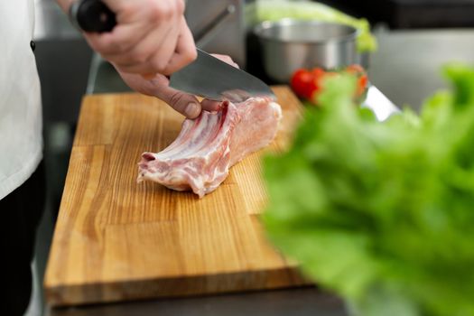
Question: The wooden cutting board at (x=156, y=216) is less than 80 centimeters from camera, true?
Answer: no

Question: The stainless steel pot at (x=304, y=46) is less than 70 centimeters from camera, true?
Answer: no

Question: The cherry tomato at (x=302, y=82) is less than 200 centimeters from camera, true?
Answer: yes

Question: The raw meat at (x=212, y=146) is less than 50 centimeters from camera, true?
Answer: no

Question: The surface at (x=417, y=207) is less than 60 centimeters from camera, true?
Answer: no

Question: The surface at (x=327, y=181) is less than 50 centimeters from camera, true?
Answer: no

